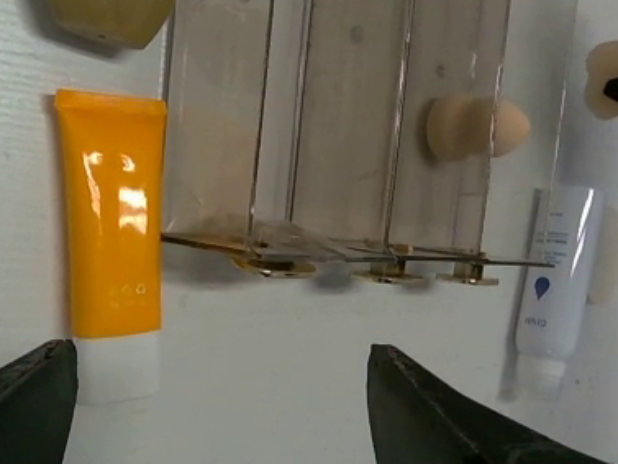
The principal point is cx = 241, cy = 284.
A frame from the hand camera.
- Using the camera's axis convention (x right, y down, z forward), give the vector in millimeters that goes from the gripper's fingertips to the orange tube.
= (-43, -37, 87)
